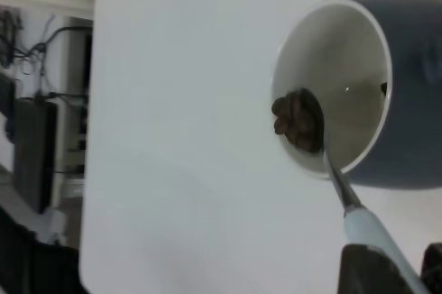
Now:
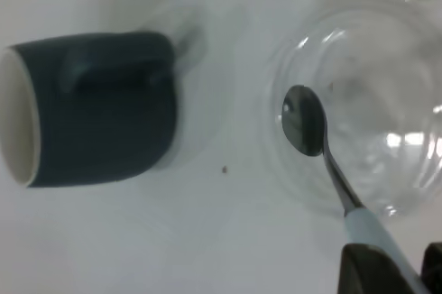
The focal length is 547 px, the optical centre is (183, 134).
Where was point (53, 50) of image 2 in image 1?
[414, 15]
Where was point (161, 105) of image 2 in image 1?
out of view
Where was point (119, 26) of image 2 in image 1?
out of view
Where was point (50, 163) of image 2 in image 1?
[372, 161]
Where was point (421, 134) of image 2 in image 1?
out of view
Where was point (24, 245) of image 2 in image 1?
[174, 188]
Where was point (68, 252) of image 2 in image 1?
[240, 219]
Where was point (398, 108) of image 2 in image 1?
out of view
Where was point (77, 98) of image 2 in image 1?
[439, 89]
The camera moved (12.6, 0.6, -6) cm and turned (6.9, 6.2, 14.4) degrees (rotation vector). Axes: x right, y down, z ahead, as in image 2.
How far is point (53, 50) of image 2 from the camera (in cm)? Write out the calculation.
In image 1: (414, 15)
Lens distortion: small
Without the rotation = (414, 15) rotated by (-6.9, -6.2, -14.4) degrees = (317, 42)
Shift in x = 317 − 53 = 264 px
Pixels from centre = 317 − 183 = 134 px
Depth = (focal length × move right − pixels from centre × move ahead) ÷ shift = (547 × 12.6 − 134 × (-6)) ÷ 264 = (6892.2 − (-804)) ÷ 264 = 7696.2 ÷ 264 = 29.2 cm
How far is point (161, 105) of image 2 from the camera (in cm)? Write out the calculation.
In image 1: out of view, so can't triangulate
Depth by eye ≈ 31.7 cm
